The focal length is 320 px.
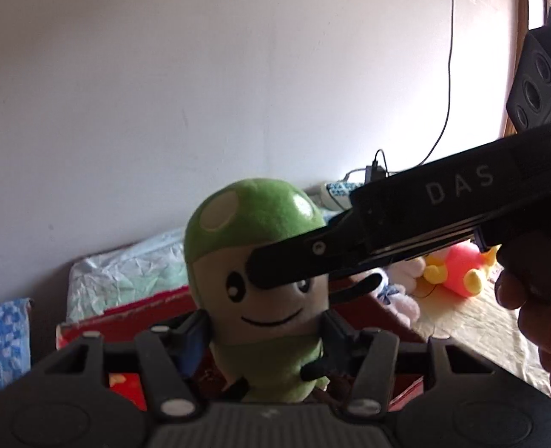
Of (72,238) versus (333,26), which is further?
(333,26)

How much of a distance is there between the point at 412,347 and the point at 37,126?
23.54 inches

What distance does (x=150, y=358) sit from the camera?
0.257ft

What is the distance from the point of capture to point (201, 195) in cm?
64.0

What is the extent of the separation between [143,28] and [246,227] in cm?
50.8

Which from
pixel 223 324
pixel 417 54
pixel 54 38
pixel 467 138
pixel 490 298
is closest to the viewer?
pixel 223 324

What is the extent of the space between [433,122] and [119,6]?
36.21 inches

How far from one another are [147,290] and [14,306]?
0.279m

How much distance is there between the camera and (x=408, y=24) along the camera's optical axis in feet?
2.215

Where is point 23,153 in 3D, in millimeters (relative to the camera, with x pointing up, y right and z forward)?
(130, -444, 417)

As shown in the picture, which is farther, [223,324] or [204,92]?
[204,92]

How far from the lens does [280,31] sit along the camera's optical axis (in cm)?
55.2

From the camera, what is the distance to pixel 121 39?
42.6cm

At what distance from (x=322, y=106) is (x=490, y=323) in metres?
0.562

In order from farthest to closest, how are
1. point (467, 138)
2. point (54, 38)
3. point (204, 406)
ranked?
point (467, 138) → point (54, 38) → point (204, 406)

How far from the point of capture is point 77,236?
1.757ft

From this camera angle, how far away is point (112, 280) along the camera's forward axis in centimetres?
48.2

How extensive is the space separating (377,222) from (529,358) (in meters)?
0.482

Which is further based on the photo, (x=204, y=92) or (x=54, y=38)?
(x=204, y=92)

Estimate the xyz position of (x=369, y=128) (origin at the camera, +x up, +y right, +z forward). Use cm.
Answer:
(25.1, 24.6, 77.9)

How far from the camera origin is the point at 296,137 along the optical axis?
68.9 cm

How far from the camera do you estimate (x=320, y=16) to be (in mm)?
571

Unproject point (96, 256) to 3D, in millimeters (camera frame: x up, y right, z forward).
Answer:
(-60, -346, 538)
